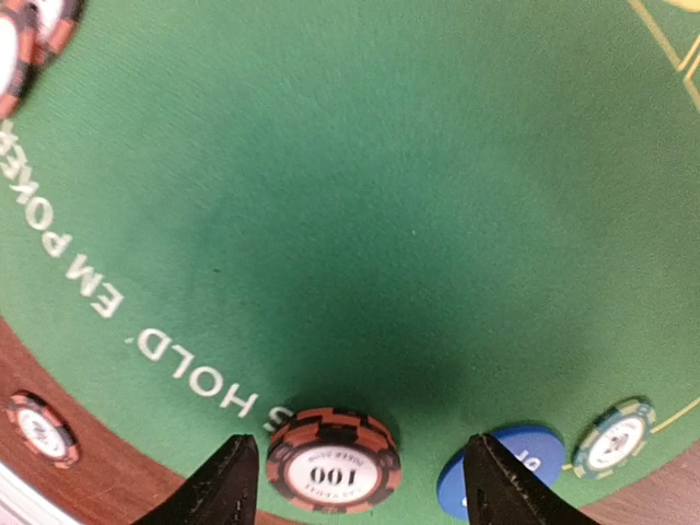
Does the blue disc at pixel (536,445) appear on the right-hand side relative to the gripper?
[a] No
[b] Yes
b
